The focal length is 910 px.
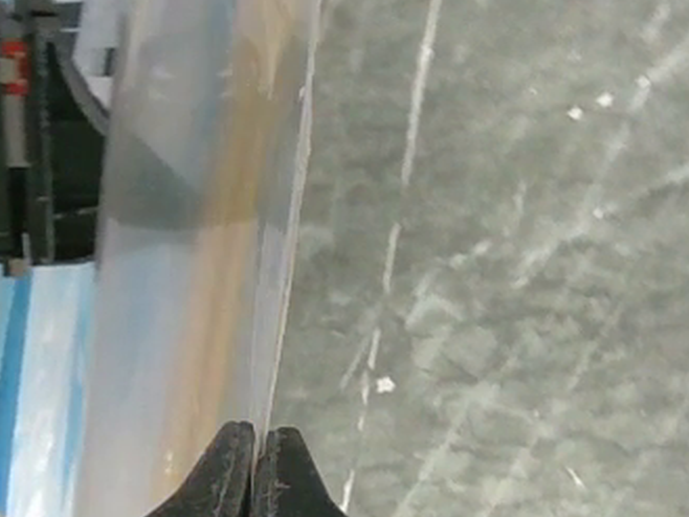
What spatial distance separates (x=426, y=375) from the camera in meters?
0.341

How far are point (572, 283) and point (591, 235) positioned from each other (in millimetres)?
17

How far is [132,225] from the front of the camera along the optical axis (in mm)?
415

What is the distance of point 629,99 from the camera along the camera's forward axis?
300mm

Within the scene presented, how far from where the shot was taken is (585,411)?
11.63 inches

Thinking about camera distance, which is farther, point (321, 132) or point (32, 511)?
point (32, 511)

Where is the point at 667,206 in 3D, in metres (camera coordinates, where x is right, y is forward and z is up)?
(0.099, 0.286, 0.016)

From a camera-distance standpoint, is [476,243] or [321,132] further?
[321,132]

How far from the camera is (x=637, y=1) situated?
0.303 metres

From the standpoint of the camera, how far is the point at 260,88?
42.3cm

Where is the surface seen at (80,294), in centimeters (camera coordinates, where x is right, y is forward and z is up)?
(-14.9, 50.5, -2.0)

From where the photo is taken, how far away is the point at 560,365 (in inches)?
11.93

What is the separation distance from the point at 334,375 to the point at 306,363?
16 mm

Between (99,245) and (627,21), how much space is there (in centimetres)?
22.9

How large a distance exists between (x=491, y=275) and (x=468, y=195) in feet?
0.104

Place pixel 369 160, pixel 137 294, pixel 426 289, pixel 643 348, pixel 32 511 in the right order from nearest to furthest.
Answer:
pixel 643 348
pixel 426 289
pixel 369 160
pixel 137 294
pixel 32 511

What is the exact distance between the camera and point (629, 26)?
0.304 meters

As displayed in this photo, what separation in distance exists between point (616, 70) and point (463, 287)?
9.0cm

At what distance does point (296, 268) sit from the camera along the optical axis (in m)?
0.394

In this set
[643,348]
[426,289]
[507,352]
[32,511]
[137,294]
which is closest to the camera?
[643,348]

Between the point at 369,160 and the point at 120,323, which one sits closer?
the point at 369,160

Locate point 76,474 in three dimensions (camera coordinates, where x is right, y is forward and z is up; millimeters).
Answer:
(-149, 490, -120)

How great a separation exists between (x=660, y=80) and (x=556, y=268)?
0.067 meters
